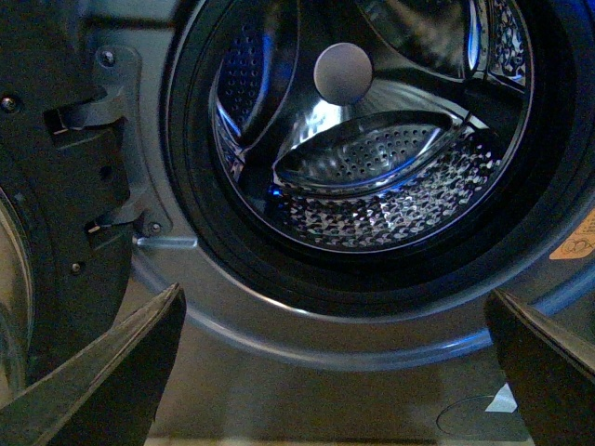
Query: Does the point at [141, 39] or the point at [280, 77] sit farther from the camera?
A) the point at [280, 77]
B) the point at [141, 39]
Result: A) the point at [280, 77]
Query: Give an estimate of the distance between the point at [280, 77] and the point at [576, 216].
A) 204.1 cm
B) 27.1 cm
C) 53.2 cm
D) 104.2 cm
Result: C) 53.2 cm
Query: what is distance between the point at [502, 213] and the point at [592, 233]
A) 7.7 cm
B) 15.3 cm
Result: A) 7.7 cm
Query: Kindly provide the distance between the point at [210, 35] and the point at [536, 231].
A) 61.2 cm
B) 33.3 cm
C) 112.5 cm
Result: B) 33.3 cm
